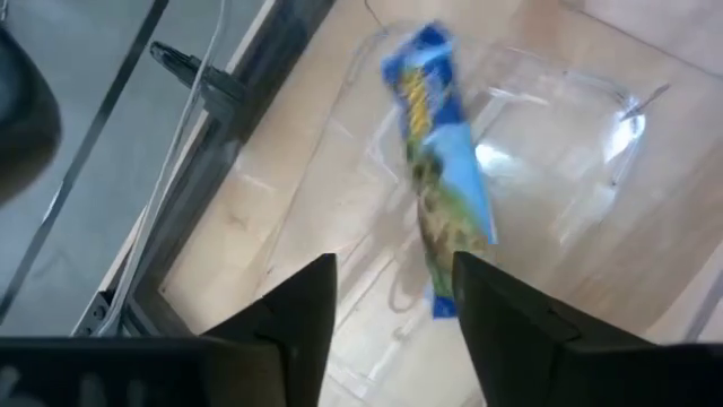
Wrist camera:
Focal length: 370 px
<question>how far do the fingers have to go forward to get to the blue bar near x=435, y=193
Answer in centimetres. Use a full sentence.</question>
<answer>Along where the gripper points, the separation between its tips and the blue bar near x=435, y=193 is 6.3 cm.</answer>
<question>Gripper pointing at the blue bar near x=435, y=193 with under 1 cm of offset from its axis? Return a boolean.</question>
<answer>false</answer>
